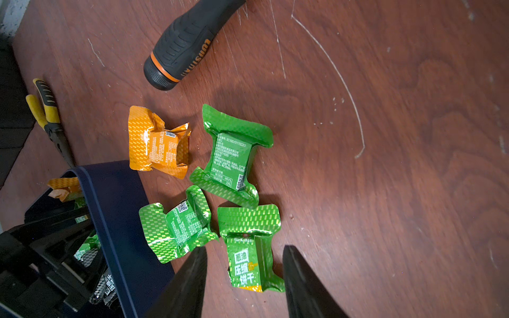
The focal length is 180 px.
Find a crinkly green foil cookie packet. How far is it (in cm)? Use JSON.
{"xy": [177, 231], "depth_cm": 18.7}
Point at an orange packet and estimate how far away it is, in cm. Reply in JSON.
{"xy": [158, 146], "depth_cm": 18.6}
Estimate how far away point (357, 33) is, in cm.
12.4
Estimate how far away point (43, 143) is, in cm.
33.5
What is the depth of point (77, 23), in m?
0.26
